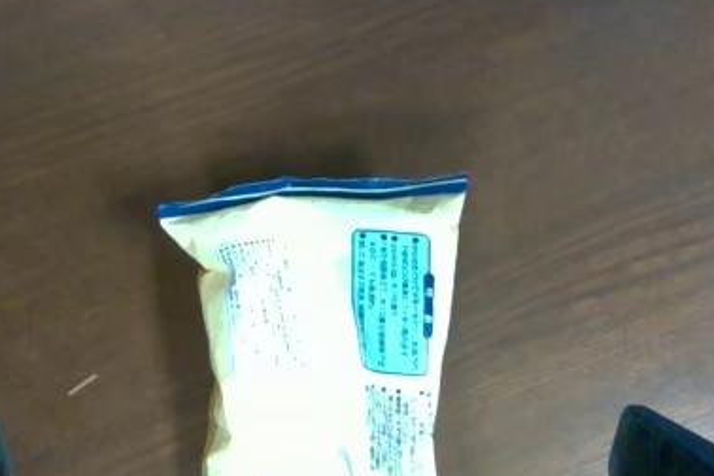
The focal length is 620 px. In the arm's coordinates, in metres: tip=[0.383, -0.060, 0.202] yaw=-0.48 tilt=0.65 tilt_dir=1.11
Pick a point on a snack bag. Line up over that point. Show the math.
Snack bag: pixel (322, 254)
Spot straight below the gripper: (317, 386)
Error right in the image ~ 0.002 m
Error up in the image ~ 0.055 m
Image right, in the arm's axes = (cos(yaw), sin(yaw)) = (cos(-0.48), sin(-0.48)) = (0.887, -0.462)
Image up, in the arm's axes = (-sin(yaw), cos(yaw)) = (0.462, 0.887)
Move = error right * image right + error up * image up = 0.002 * (0.887, -0.462) + 0.055 * (0.462, 0.887) = (0.027, 0.048) m
Goal = tip + move = (0.383, -0.060) + (0.027, 0.048) = (0.410, -0.012) m
Distance to move = sqrt(0.027**2 + 0.048**2) = 0.055 m
Lined up before moving (within 0.02 m)? 0.055 >= 0.02, so no
